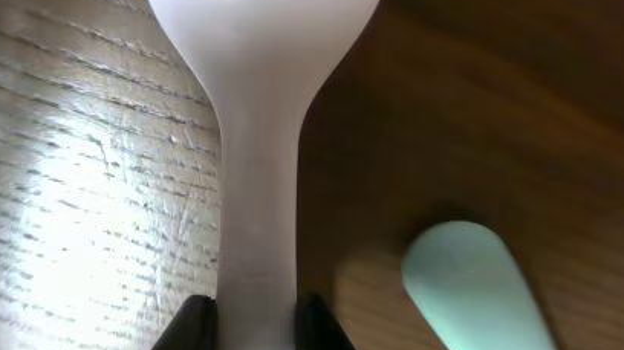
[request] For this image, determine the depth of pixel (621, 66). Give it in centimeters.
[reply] I'd estimate 10.4 cm.
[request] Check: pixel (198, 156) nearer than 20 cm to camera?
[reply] yes
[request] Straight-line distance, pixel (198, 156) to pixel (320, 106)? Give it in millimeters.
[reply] Somewhere around 27 mm.
